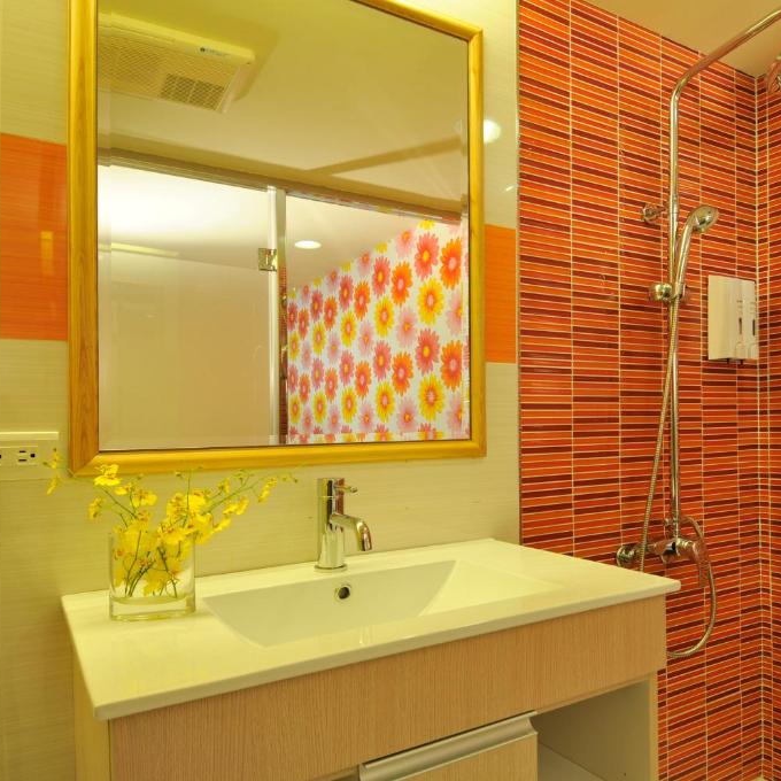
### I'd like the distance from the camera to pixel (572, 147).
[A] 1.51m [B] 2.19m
[A] 1.51m

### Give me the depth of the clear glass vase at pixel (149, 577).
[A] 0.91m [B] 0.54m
[A] 0.91m

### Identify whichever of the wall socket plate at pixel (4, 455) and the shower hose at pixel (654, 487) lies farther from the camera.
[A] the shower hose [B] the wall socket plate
[A] the shower hose

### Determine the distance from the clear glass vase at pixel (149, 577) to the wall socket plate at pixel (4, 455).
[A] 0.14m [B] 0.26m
[B] 0.26m

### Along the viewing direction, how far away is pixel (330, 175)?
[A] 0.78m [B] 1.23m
[B] 1.23m

